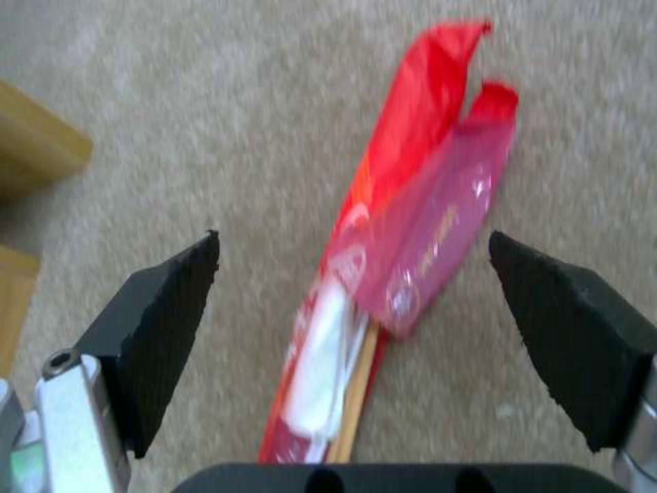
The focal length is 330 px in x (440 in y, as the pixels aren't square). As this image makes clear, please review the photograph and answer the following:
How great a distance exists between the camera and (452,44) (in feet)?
0.57

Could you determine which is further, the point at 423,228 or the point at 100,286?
the point at 100,286

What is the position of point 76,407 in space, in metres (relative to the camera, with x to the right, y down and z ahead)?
(-0.049, 0.023, 0.063)

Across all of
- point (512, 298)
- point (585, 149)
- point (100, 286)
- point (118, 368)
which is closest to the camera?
point (118, 368)

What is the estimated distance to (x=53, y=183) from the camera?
39.0 centimetres

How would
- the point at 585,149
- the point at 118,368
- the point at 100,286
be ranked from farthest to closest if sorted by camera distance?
the point at 100,286 → the point at 585,149 → the point at 118,368

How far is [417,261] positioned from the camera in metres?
0.17

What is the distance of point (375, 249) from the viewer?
16.4 cm

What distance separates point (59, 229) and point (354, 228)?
36.5 cm

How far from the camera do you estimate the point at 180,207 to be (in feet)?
0.92

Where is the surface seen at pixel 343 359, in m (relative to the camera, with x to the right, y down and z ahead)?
(0.007, 0.043, 0.166)

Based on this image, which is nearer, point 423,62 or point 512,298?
point 512,298

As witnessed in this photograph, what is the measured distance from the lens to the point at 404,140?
0.17 metres

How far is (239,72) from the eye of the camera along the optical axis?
30.0cm

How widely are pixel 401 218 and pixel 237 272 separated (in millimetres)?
125

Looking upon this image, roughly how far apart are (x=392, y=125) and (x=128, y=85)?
35.3 centimetres

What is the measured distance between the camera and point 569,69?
18.0cm

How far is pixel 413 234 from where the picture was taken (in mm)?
170

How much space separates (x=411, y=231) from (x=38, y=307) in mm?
384

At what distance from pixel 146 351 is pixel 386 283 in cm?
11.3

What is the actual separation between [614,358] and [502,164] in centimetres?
11.5

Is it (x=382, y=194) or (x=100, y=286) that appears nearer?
(x=382, y=194)

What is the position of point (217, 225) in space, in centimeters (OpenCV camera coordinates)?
(-8.7, -1.1, 25.7)
